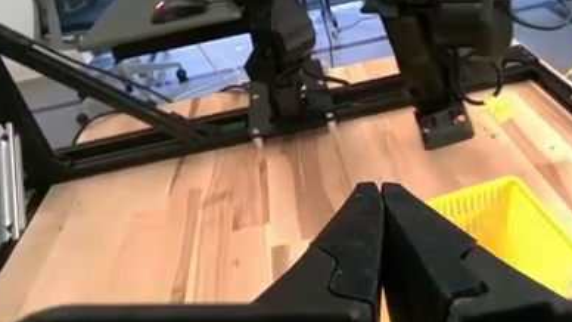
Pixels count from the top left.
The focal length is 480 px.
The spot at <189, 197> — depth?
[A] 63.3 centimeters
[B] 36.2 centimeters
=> [A] 63.3 centimeters
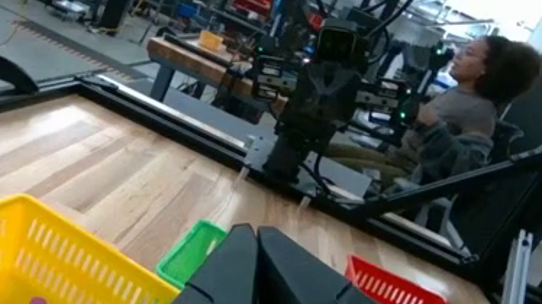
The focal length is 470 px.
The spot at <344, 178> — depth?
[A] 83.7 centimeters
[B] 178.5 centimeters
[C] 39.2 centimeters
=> [B] 178.5 centimeters
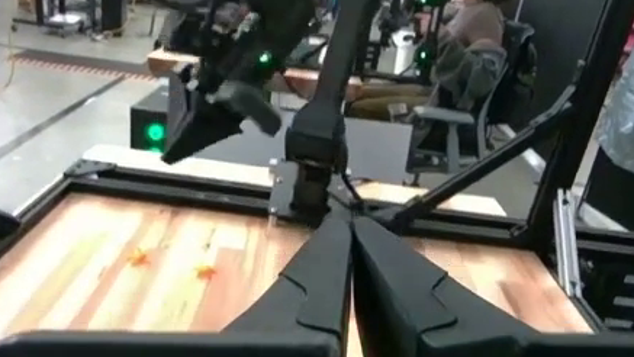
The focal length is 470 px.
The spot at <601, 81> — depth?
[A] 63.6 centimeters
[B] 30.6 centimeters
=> [A] 63.6 centimeters
